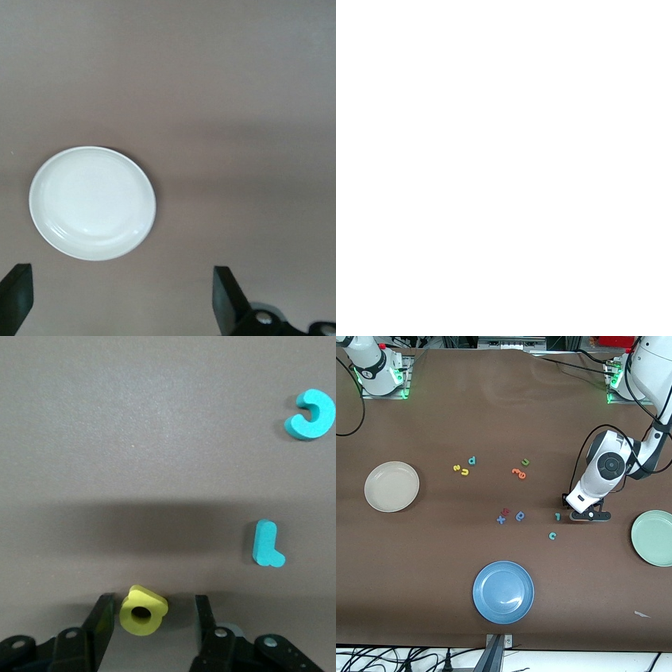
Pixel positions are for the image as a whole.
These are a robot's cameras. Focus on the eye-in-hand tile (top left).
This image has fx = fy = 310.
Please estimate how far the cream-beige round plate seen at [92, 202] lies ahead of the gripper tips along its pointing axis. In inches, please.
13.5 inches or so.
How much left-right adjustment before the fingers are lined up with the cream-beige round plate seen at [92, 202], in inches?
I'd say 2.9 inches left.
